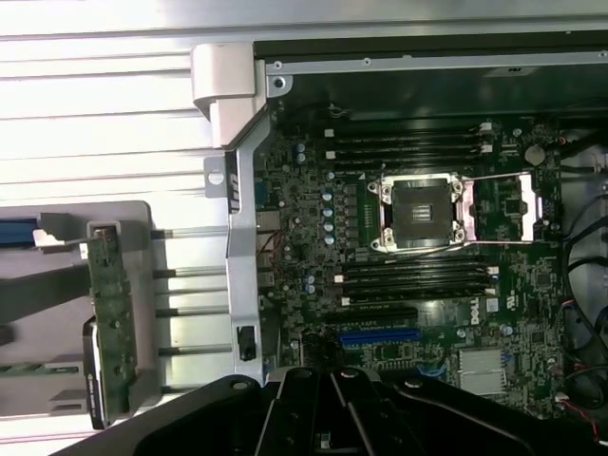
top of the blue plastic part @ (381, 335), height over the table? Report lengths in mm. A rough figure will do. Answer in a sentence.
It reaches 18 millimeters.
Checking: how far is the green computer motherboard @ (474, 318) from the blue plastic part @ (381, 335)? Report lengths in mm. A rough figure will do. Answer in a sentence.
It's about 95 millimeters.
